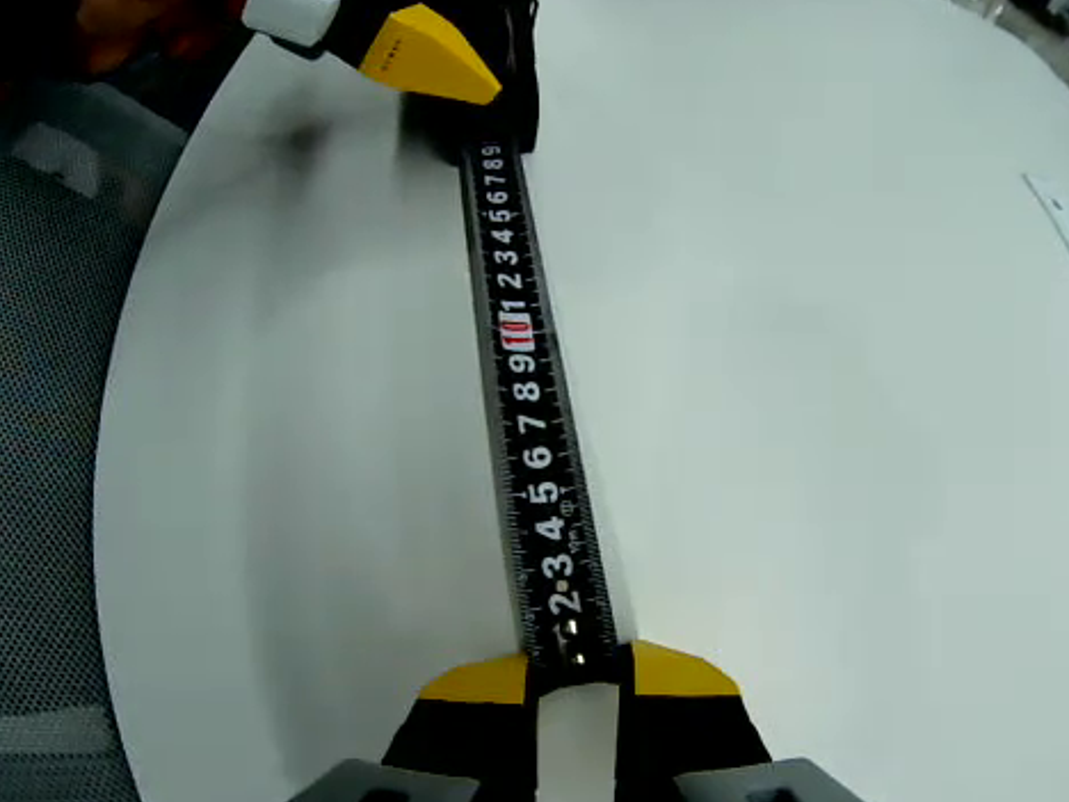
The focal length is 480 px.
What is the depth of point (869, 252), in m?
0.17
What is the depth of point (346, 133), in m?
0.19
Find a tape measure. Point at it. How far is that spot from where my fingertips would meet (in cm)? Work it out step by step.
Where the fingertips would meet: at (596, 628), depth: about 12.5 cm
Tape measure: at (558, 581), depth: about 11.1 cm
Ahead = object depth - fingertip depth = 11.1 - 12.5 = -1.4 cm
Right of the fingertips: about -1.0 cm
Down from the fingertips: about -2.0 cm
Total distance = sqrt(ahead^2 + right^2 + down^2) = sqrt((-1.4)^2 + (-1.0)^2 + (-2.0)^2) = 2.6 cm
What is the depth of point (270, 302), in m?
0.16
